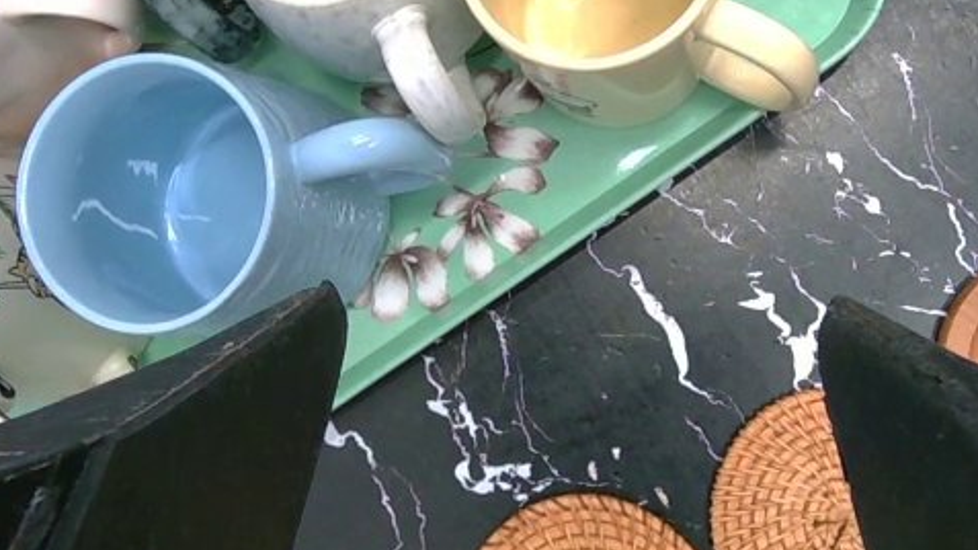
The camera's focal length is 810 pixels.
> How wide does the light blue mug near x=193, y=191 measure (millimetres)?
84 mm, roughly.
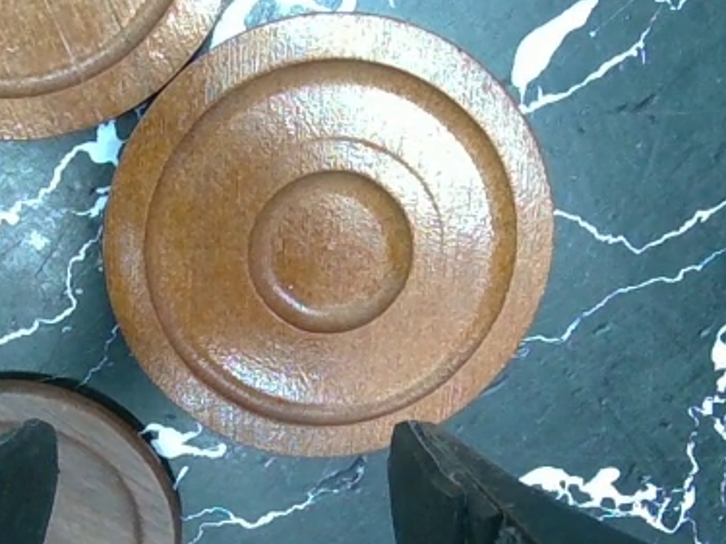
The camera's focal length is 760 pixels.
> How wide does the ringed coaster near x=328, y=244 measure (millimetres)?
107 mm, roughly.
